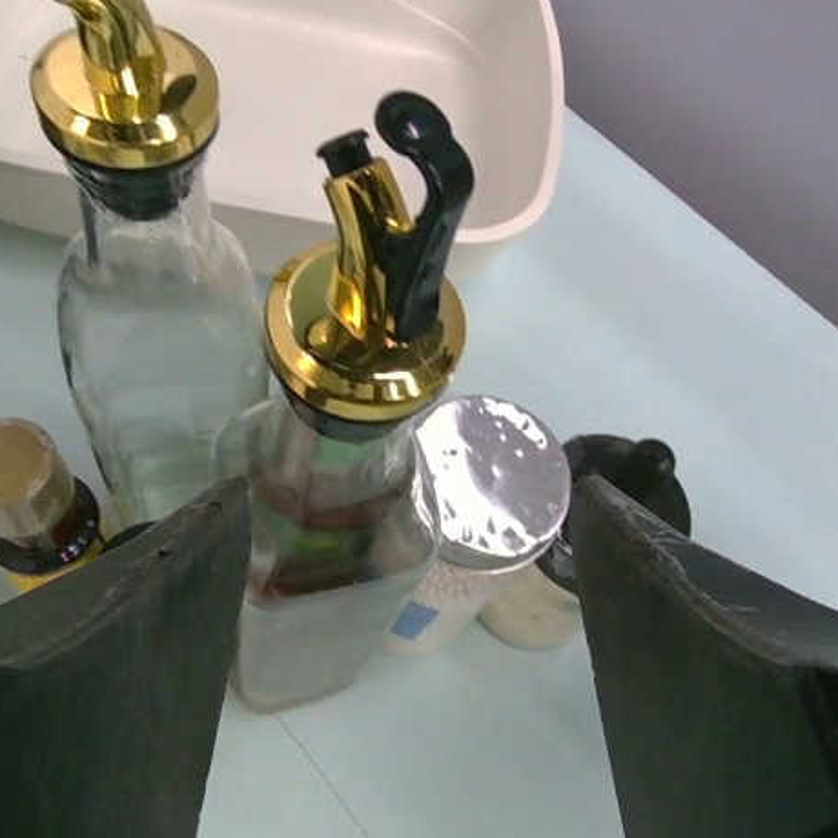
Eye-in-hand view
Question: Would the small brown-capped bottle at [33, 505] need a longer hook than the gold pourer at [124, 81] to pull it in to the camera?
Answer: Yes.

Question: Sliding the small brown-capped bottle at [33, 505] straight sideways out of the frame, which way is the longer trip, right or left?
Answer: Right.

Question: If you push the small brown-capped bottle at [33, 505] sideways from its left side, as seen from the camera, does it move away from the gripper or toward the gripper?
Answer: Toward the gripper.

